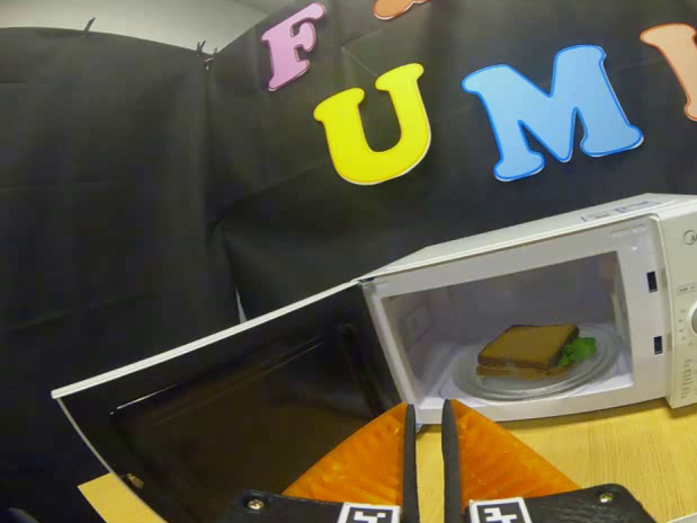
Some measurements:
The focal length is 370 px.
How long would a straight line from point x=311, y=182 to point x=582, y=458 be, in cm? 93 cm
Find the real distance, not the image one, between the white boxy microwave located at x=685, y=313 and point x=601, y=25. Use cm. 75 cm
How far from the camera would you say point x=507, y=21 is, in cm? 62 cm
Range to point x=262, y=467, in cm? 28 cm
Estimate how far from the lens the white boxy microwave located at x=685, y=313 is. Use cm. 22 cm
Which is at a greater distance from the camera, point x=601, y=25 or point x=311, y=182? Point x=311, y=182
